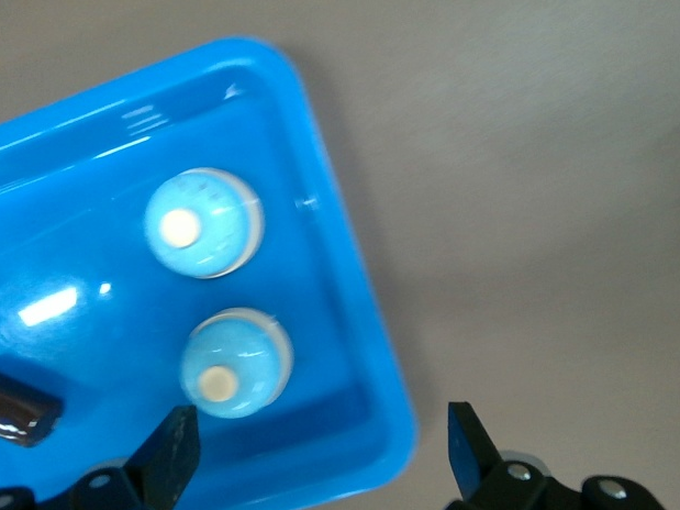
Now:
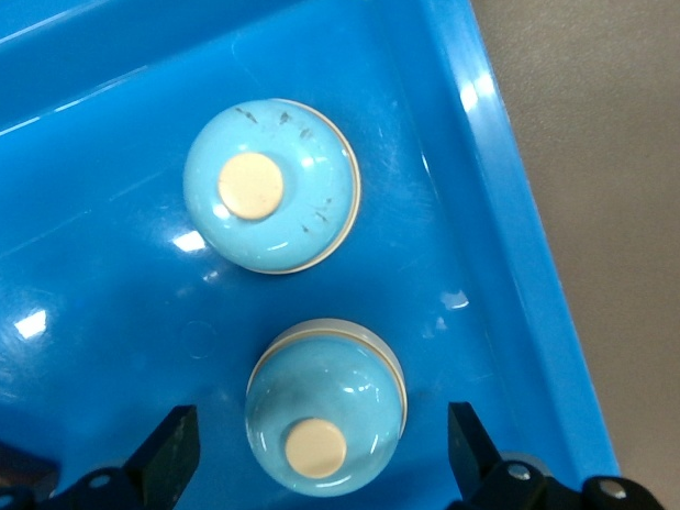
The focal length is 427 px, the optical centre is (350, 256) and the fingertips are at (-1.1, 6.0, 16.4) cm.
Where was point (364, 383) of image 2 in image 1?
[251, 345]
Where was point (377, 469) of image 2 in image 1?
[264, 400]
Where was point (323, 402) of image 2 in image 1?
[225, 356]
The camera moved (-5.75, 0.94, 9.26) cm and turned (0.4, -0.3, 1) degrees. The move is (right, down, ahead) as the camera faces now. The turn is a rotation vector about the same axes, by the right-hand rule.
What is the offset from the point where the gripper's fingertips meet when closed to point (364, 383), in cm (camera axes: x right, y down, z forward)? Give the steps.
Same point in image 1: (251, 345)
Lens distortion: small
Corrected for the turn = (251, 345) rotated by (-0.4, 0.3, -1) degrees = (255, 350)
Shift in x = 255 - 364 = -109 px
Pixels from centre = 255 - 350 = -95 px
Depth = (focal length × move right - pixels from centre × move ahead) / shift = (427 × (-5.75) - (-95) × 9.26) / (-109) = (-2455.25 - (-879.7)) / (-109) = -1575.55 / (-109) = 14.5 cm
Right of the camera = (x - centre x) × depth / focal length = (364 - 350) × 14.5 / 427 = 0.5 cm
Down from the camera = (y - centre y) × depth / focal length = (383 - 256) × 14.5 / 427 = 4.3 cm
From the fingertips = (right, down, depth) - fingertips = (0.5, 4.3, 14.5) - (-1.1, 6.0, 16.4) = (1.6, -1.7, -1.9) cm
If I closed now, would that point be between the fingertips? no
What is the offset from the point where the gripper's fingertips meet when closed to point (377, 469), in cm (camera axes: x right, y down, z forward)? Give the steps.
Same point in image 1: (264, 400)
Lens distortion: small
Corrected for the turn = (264, 400) rotated by (-0.4, 0.3, -1) degrees = (269, 405)
Shift in x = 269 - 377 = -108 px
Pixels from centre = 269 - 350 = -81 px
Depth = (focal length × move right - pixels from centre × move ahead) / shift = (427 × (-5.75) - (-81) × 9.26) / (-108) = (-2455.25 - (-750.06)) / (-108) = -1705.19 / (-108) = 15.8 cm
Right of the camera = (x - centre x) × depth / focal length = (377 - 350) × 15.8 / 427 = 1.0 cm
Down from the camera = (y - centre y) × depth / focal length = (469 - 256) × 15.8 / 427 = 7.9 cm
From the fingertips = (right, down, depth) - fingertips = (1.0, 7.9, 15.8) - (-1.1, 6.0, 16.4) = (2.1, 1.9, -0.6) cm
If I closed now, would that point be between the fingertips? no
